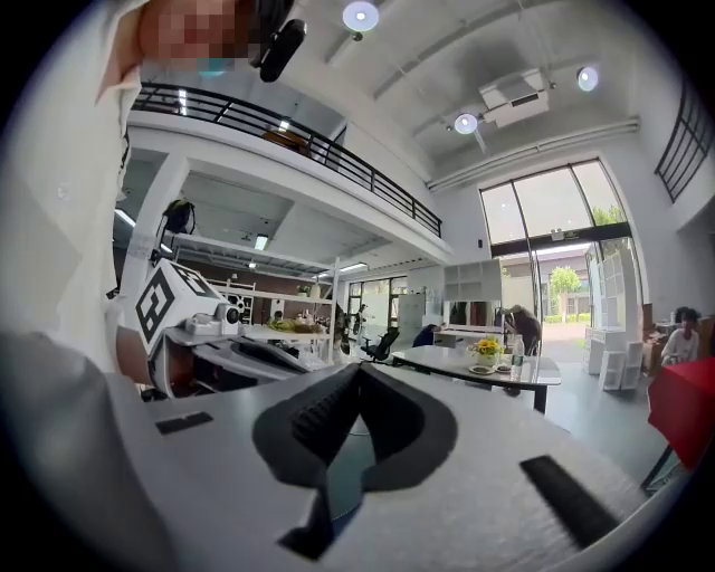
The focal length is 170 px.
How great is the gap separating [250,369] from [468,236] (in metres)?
5.017

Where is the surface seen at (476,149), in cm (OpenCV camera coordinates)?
(339.4, -388.9, 358.9)

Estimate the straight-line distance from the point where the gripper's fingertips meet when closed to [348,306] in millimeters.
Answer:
6754

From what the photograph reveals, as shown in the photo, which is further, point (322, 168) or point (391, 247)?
point (391, 247)

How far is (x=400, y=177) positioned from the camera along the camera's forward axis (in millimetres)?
3800

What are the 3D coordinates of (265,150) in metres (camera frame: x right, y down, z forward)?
(-1.038, -1.425, 1.405)

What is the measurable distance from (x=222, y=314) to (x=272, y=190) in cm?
205.6

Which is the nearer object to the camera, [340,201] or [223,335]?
[223,335]

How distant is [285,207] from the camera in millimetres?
2647

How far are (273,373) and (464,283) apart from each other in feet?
9.977

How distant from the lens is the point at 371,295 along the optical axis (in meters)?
6.637

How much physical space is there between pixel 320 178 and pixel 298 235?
1808mm

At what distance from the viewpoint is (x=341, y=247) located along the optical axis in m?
4.245

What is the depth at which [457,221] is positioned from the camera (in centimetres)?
425.5

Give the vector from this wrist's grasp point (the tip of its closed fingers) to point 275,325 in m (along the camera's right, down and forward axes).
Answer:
(-1.037, 0.489, 1.783)

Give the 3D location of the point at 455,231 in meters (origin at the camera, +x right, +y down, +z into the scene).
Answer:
(2.653, -1.394, 4.274)

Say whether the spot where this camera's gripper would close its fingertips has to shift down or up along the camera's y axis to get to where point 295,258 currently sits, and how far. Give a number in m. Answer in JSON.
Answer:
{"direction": "up", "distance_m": 0.316}

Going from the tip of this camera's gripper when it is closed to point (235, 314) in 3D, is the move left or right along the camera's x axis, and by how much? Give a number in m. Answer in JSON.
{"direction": "left", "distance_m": 0.137}

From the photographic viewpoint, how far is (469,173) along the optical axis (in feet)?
12.100

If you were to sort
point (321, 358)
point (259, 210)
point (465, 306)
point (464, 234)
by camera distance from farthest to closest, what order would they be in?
1. point (464, 234)
2. point (465, 306)
3. point (259, 210)
4. point (321, 358)

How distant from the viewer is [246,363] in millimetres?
110

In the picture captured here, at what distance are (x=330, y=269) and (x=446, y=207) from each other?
4404 mm

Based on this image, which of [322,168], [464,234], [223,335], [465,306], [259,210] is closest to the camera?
[223,335]

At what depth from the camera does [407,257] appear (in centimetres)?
494.1

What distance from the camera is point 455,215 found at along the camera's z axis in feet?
14.213

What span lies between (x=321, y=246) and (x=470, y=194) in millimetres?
4462

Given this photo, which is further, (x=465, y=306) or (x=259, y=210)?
(x=465, y=306)
